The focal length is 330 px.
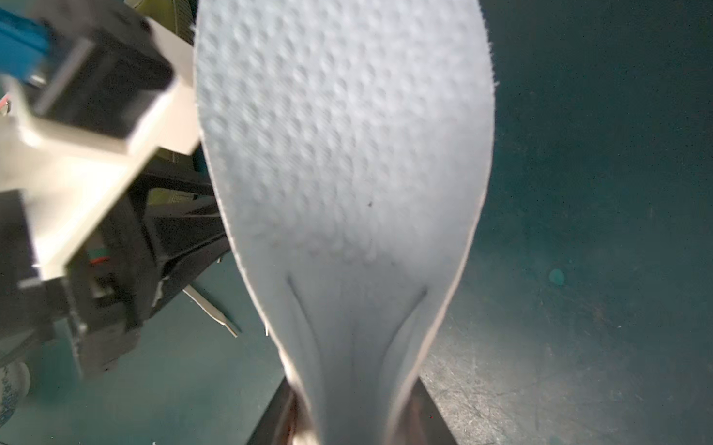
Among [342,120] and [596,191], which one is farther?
[596,191]

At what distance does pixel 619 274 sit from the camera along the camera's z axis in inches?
8.80

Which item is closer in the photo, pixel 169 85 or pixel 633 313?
pixel 169 85

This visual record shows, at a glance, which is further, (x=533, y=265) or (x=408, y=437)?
(x=533, y=265)

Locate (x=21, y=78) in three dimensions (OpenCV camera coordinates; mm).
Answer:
(-101, -40, 90)

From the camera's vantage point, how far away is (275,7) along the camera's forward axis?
7.5cm

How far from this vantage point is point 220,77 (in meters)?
0.075

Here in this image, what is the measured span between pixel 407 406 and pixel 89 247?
0.455 ft

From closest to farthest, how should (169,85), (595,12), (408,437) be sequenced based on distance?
1. (408,437)
2. (169,85)
3. (595,12)

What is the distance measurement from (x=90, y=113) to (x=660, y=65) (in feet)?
1.034

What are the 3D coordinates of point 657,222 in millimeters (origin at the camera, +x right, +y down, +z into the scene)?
(190, 0, 218)

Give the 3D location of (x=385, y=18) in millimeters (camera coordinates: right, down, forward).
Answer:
(7, -46, 78)

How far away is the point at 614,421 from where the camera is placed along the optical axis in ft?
0.725

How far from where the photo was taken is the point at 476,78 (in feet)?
0.271

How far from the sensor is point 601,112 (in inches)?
9.07

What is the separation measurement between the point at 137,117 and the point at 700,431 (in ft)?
1.086

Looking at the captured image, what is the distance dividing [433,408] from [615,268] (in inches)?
8.10

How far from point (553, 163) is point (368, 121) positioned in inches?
8.22

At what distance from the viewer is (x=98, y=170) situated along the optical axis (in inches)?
4.46

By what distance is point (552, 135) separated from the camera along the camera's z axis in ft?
0.787

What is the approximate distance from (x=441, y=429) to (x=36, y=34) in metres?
0.149

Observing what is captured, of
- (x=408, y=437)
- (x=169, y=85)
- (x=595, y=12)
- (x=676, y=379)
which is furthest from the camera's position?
(x=595, y=12)

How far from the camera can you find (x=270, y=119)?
0.079m
